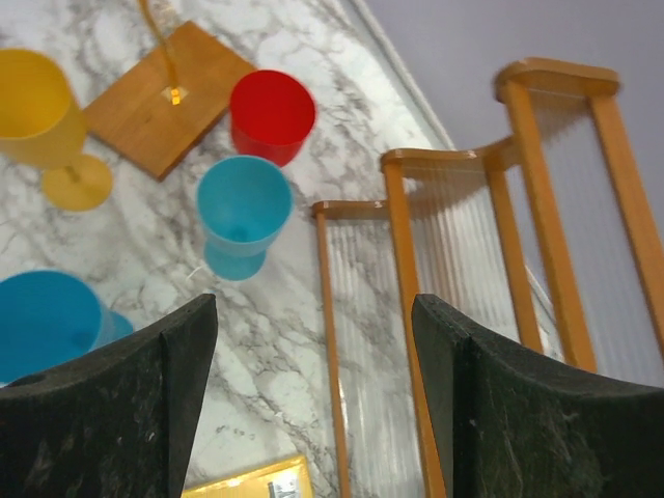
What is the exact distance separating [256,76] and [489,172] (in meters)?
0.26

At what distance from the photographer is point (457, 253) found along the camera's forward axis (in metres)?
0.59

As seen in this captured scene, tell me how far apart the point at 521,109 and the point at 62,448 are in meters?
0.32

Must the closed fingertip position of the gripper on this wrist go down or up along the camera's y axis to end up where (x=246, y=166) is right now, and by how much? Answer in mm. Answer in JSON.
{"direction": "up", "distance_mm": 94}

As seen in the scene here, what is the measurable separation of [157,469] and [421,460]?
30.2 centimetres

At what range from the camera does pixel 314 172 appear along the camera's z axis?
56.7cm

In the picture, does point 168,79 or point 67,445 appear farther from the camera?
point 168,79

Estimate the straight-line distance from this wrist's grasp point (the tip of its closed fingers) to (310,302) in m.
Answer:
0.37

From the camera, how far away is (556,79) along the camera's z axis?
0.990 ft

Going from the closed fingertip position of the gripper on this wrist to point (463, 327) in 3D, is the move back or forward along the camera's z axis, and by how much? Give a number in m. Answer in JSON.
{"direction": "back", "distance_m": 0.043}

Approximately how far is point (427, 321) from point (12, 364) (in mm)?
334

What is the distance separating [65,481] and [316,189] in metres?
0.51

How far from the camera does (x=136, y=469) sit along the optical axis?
0.280 feet

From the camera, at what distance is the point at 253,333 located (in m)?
0.48

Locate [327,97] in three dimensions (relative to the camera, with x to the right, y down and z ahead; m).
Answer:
(-0.010, -0.230, 0.609)

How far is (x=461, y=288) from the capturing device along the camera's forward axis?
0.57 m

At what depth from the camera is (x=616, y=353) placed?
0.27m

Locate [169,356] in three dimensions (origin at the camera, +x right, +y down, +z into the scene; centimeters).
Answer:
(-4.2, 2.7, 10.3)

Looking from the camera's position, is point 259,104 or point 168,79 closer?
point 259,104

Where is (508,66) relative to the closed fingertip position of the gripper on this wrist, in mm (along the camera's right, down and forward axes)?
(135, -153, 147)

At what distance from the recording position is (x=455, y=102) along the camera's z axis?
2.030ft

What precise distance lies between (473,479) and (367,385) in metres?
0.43

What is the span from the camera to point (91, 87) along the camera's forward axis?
513 mm

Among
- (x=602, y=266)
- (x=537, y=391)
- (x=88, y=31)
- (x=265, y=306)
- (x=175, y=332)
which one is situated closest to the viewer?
(x=537, y=391)

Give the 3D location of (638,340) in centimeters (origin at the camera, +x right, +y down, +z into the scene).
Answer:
(21.1, 6.2, 27.9)

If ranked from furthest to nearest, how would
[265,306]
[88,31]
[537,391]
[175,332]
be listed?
[88,31], [265,306], [175,332], [537,391]
